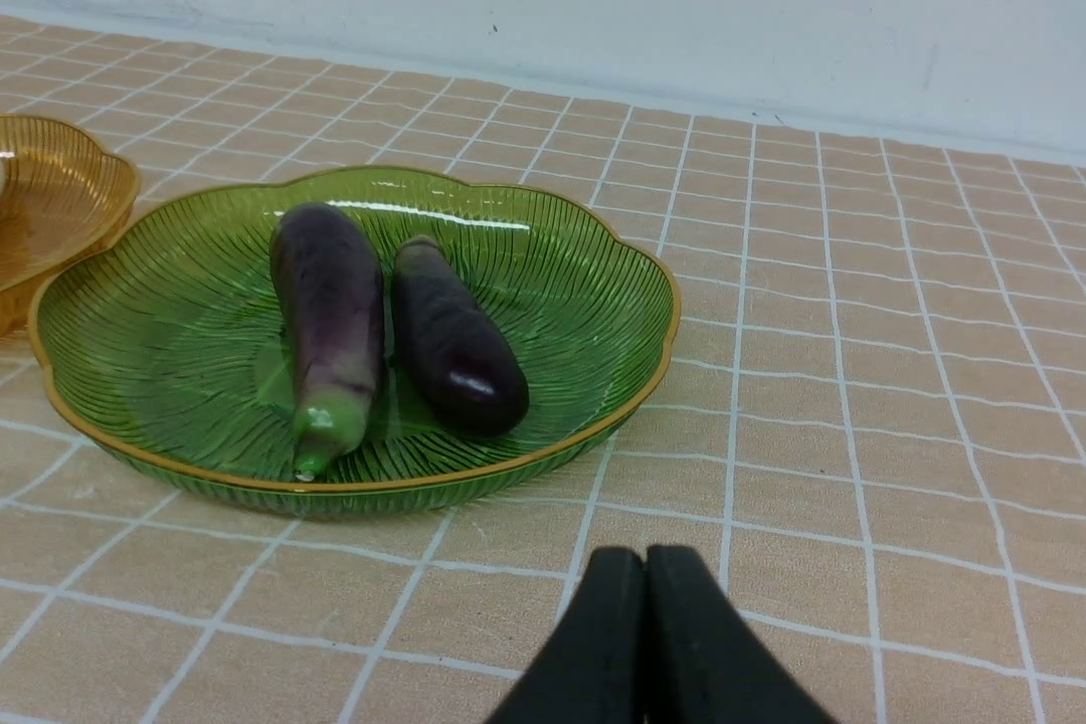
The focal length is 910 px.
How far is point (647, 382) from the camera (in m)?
0.344
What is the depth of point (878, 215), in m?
0.589
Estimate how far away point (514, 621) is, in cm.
28.7
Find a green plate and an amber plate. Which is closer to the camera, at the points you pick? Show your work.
Green plate: at (155, 323), depth ≈ 39.7 cm
Amber plate: at (60, 212), depth ≈ 45.6 cm
Depths: 39.7 < 45.6
Closer: green plate
